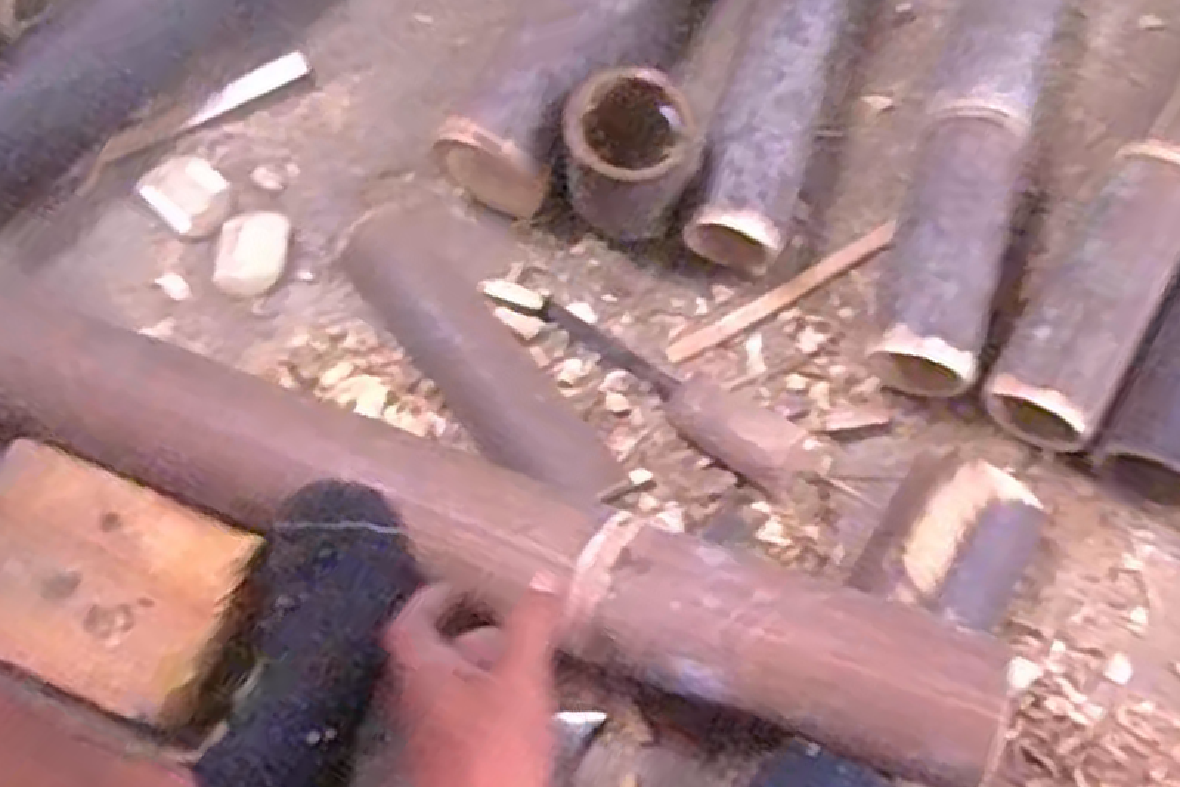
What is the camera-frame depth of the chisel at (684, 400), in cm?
69.1
